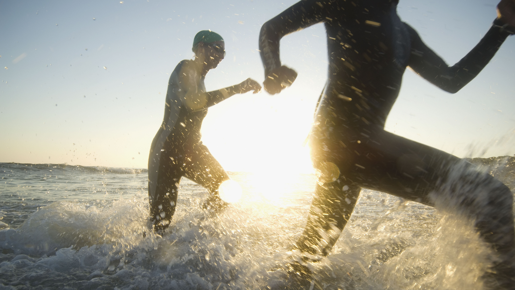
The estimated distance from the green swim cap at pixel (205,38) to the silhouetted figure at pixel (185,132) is 0.71 metres.
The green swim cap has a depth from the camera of 2.11 metres.
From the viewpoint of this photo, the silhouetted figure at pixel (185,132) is 2.06 metres away.
